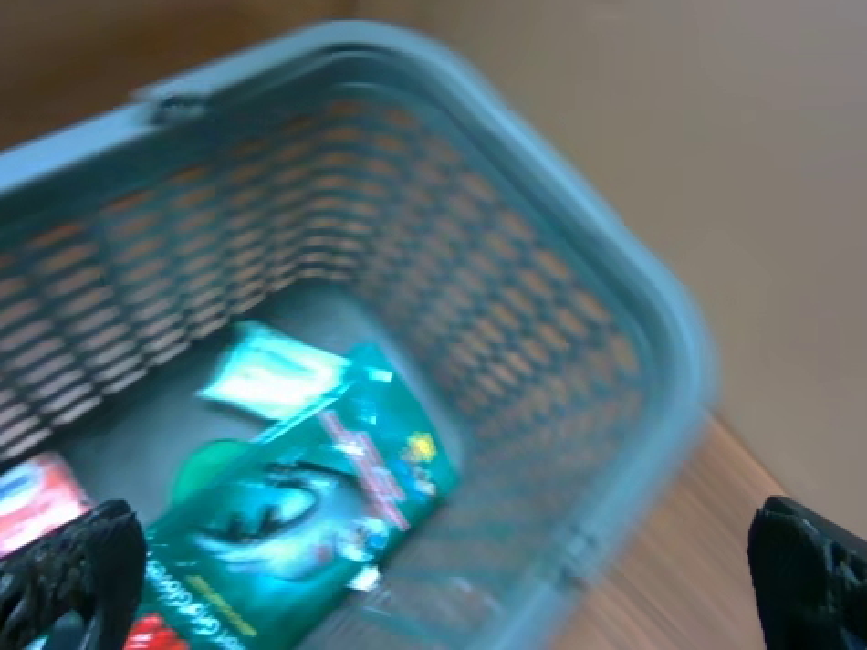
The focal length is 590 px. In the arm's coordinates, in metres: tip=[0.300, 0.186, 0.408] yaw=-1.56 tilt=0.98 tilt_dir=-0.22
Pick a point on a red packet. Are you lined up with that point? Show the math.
Red packet: pixel (33, 501)
Where the gripper would land if lowered straight down: (278, 605)
Gap right in the picture ~ -0.161 m
Gap up in the picture ~ 0.059 m
Picture right, in the arm's axes = (cos(yaw), sin(yaw)) = (cos(-1.56), sin(-1.56)) = (0.011, -1.000)
Picture up, in the arm's axes = (-sin(yaw), cos(yaw)) = (1.000, 0.011)
Move = gap right * picture right + gap up * picture up = -0.161 * (0.011, -1.000) + 0.059 * (1.000, 0.011) = (0.057, 0.162) m
New position = tip + move = (0.300, 0.186) + (0.057, 0.162) = (0.357, 0.348) m
Distance to move = sqrt(0.057**2 + 0.162**2) = 0.172 m
Lined up (within 0.02 m)? 0.172 >= 0.02, so no
